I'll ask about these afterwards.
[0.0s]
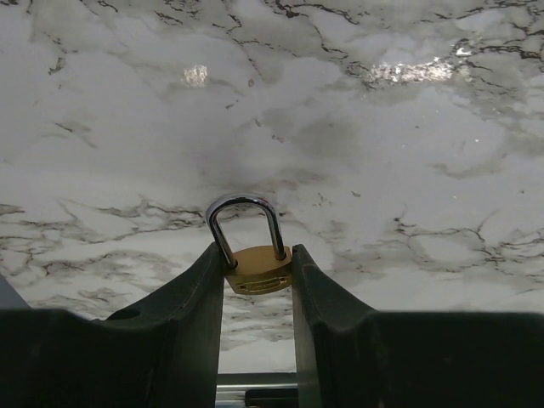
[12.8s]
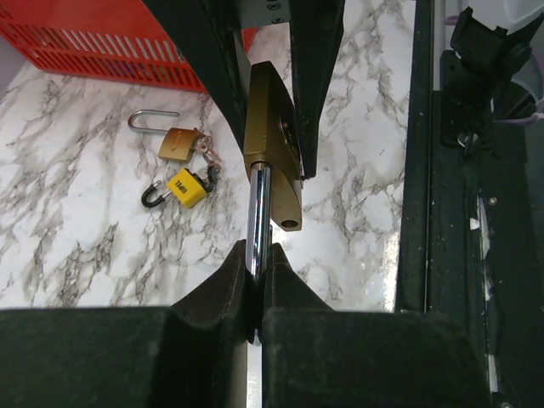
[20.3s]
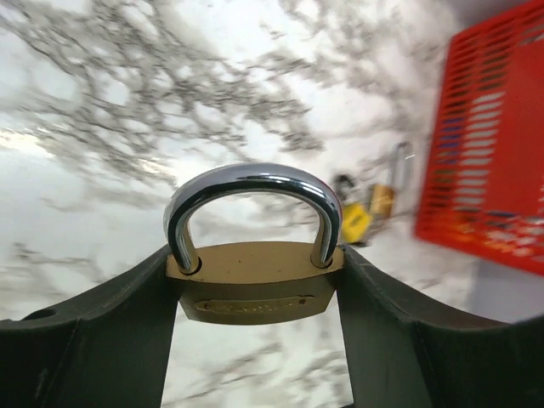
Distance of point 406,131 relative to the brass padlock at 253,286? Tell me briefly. roughly 20.0 inches
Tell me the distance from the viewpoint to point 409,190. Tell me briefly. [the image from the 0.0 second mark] Roughly 6.9 inches from the viewpoint.
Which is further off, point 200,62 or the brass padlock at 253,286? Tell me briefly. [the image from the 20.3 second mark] Point 200,62 is further away.
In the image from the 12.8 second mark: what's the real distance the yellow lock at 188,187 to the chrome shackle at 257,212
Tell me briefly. 13.8 inches or so.
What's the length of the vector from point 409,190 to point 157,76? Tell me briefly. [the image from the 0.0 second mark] 5.3 inches or so.
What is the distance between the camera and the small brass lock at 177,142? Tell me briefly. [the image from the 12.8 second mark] Close to 19.5 inches.
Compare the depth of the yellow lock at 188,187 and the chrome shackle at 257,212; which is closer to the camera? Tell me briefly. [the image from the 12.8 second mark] the chrome shackle
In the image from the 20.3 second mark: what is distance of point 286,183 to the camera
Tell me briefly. Point 286,183 sits about 3.4 inches away.
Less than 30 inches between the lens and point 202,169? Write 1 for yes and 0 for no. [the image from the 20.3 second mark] 1
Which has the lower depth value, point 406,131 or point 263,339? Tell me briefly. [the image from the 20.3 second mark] Point 263,339 sits closer.
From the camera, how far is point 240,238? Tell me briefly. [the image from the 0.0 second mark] Point 240,238 sits about 7.8 inches away.
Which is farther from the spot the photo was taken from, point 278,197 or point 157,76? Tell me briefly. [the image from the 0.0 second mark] Point 278,197 is farther.
